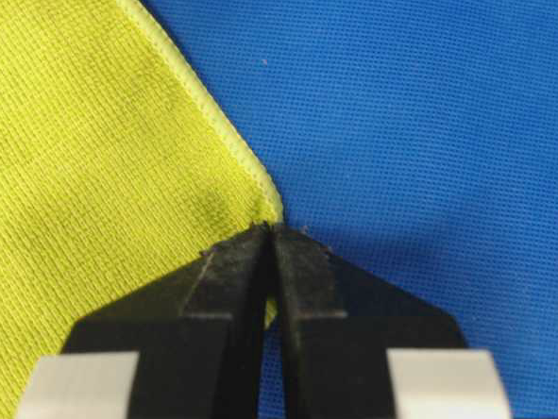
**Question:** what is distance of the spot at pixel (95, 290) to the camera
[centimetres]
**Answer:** 15.8

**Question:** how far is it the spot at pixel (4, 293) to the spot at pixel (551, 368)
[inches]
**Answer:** 5.7

